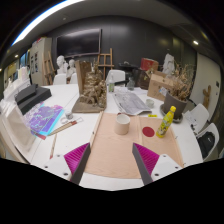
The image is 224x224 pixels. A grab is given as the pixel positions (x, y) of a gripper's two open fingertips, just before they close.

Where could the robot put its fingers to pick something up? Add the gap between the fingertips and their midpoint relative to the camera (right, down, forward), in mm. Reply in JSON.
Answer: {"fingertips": [[166, 110], [176, 115]], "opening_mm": 66, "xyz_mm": [327, 6, 400]}

